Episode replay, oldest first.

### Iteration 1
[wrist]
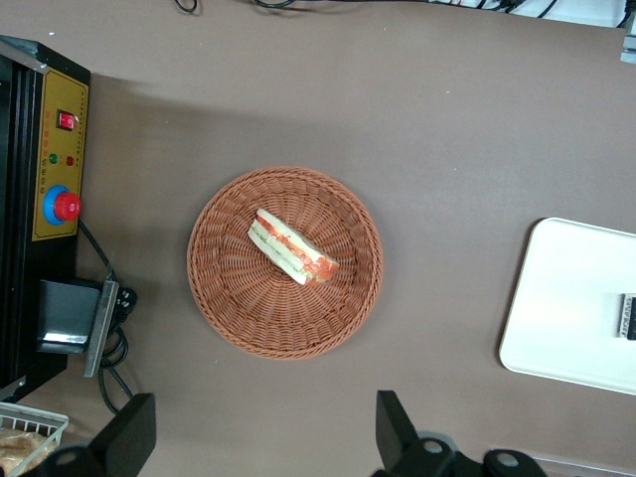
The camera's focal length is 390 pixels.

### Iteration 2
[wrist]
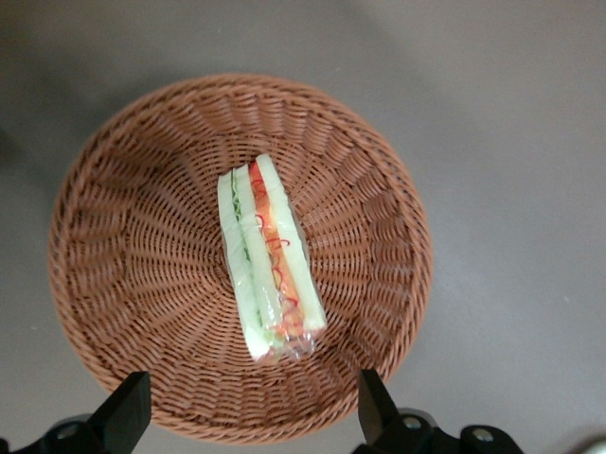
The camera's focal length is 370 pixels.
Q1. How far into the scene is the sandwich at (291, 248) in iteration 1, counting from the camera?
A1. Estimated at 51.9 centimetres.

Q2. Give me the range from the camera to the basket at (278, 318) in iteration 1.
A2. It's roughly 62.7 centimetres from the lens.

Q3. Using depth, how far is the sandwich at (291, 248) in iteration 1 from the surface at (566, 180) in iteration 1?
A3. approx 46.0 centimetres

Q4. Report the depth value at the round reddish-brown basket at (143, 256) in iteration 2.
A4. The round reddish-brown basket at (143, 256) in iteration 2 sits about 31.6 centimetres away.

